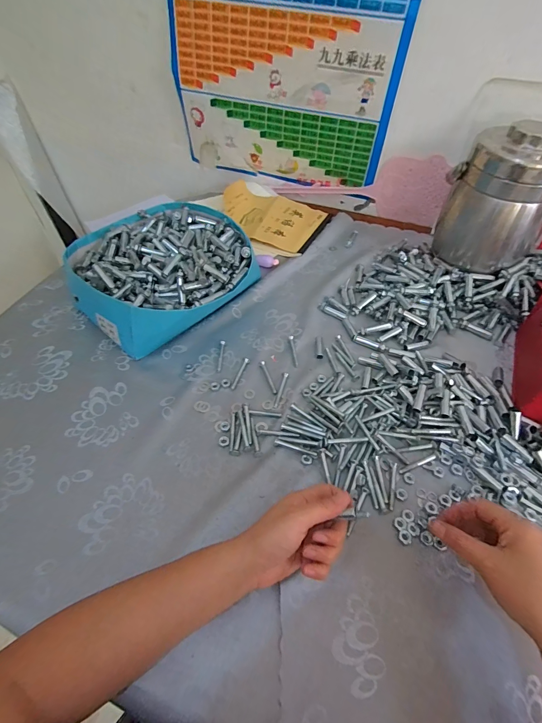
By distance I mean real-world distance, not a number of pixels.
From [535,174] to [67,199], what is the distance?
1293mm

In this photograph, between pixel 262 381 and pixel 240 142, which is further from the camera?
pixel 240 142

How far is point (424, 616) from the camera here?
0.334 m

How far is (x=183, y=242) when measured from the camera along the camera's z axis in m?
0.592

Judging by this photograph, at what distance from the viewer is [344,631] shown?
0.325 meters

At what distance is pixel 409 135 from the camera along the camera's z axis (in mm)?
690

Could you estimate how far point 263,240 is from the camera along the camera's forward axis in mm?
711

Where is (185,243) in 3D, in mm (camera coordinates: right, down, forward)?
(-145, -200, 590)

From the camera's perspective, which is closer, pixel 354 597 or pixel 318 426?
pixel 354 597

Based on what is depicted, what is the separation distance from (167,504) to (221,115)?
0.798 metres

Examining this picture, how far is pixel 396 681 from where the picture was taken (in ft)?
0.998

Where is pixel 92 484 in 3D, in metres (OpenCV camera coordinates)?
(-0.210, 0.145, 0.411)

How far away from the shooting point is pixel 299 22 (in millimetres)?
617

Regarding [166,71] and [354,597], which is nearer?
[354,597]

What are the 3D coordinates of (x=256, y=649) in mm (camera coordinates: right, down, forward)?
(-13, 262, 317)

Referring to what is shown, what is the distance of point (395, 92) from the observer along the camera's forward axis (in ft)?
2.109

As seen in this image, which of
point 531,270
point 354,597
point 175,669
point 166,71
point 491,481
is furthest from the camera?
point 166,71

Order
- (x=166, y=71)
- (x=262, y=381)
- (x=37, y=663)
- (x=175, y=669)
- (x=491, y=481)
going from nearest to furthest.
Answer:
(x=37, y=663) < (x=175, y=669) < (x=491, y=481) < (x=262, y=381) < (x=166, y=71)

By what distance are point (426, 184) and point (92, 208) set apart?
1.066 metres

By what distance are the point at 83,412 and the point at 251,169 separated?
0.684 meters

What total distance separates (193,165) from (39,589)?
0.930 m

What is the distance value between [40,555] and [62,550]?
0.072ft

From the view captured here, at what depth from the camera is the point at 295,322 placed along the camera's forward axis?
1.933 feet
